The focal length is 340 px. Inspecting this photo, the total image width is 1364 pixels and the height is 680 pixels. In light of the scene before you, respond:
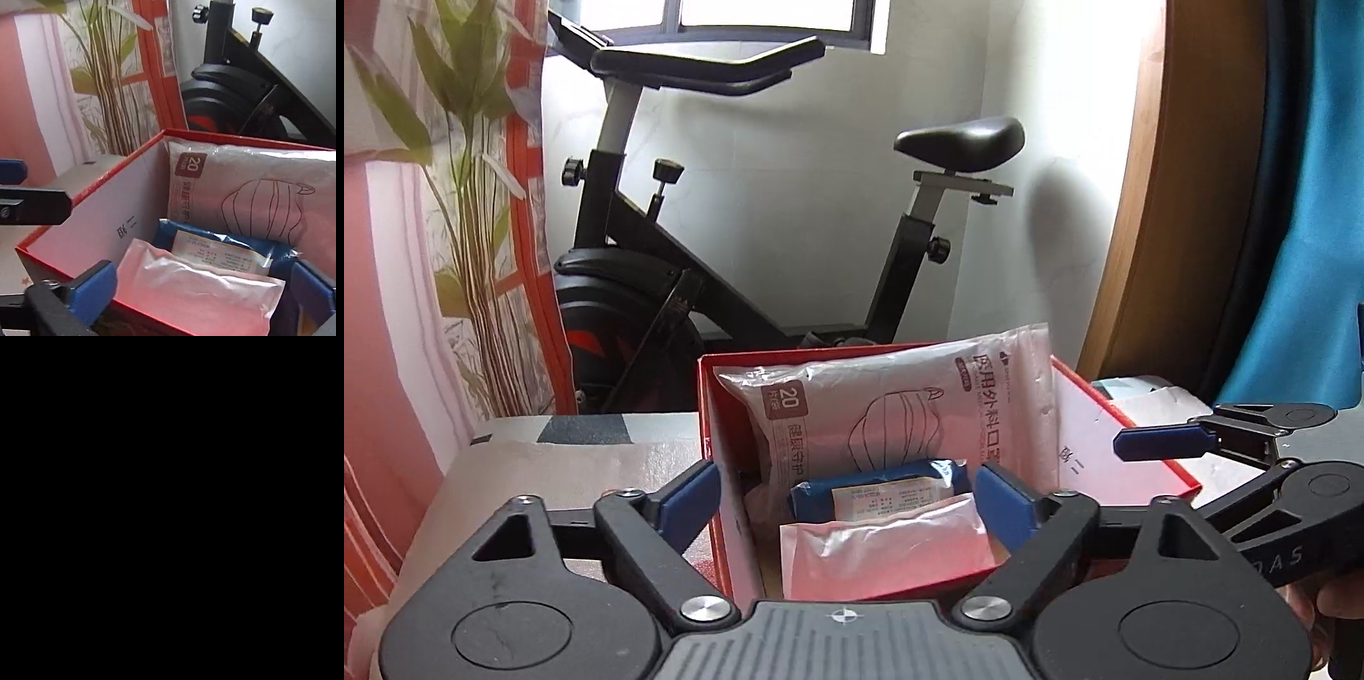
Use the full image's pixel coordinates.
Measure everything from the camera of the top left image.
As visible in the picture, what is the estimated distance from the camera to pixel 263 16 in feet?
2.445

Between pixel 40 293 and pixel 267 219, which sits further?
pixel 267 219

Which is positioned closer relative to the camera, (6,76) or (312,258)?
(312,258)

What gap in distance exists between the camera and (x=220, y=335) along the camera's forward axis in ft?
0.756

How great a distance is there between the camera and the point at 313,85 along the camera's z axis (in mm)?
1011

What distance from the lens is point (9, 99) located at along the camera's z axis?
51.6 cm

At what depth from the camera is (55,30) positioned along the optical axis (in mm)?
552

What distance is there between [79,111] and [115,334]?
504mm

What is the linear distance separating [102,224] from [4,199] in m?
0.178

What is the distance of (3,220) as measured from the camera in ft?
0.463

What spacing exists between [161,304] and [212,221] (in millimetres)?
100

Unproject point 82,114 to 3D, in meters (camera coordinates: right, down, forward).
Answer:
(-0.168, -0.105, 0.648)

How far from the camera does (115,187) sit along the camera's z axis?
1.083ft

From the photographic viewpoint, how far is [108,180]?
0.325 m

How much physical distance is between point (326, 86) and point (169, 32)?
546 millimetres

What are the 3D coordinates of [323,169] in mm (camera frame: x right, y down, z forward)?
(137, 1, 281)

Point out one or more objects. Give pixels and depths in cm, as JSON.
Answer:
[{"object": "red box", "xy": [83, 229], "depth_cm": 29.6}]

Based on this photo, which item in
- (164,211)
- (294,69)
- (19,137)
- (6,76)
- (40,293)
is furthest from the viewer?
(294,69)
